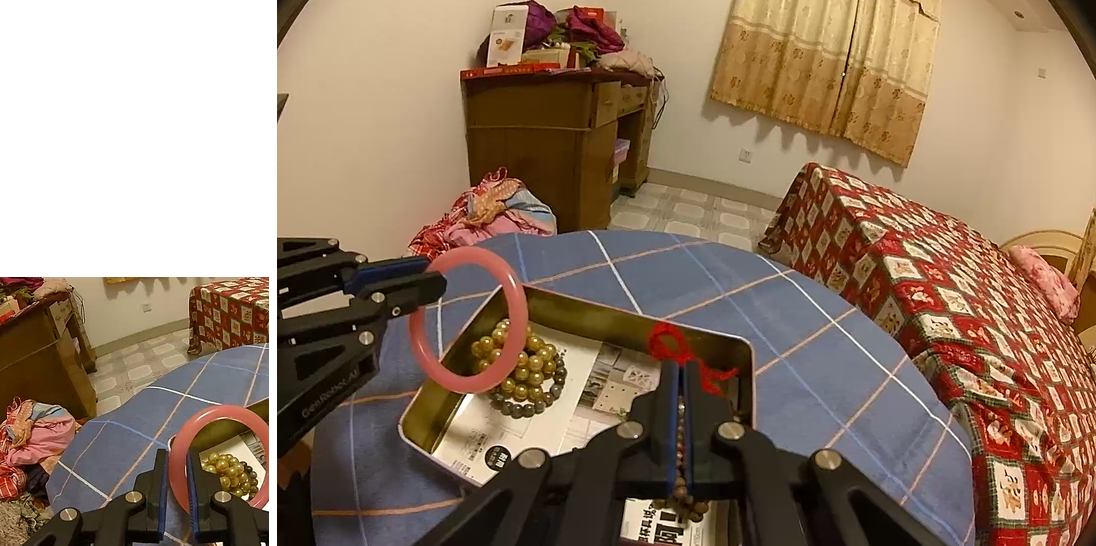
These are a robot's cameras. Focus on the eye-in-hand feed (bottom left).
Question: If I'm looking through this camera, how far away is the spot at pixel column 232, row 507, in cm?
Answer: 6 centimetres.

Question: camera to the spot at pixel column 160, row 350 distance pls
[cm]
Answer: 193 centimetres.

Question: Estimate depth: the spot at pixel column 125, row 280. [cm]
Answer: 177 centimetres.

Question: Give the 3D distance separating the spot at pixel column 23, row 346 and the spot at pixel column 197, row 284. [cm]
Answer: 190 centimetres.

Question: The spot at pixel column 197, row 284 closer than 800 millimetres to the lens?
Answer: No.

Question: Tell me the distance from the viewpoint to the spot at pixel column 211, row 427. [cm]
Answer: 21 centimetres.

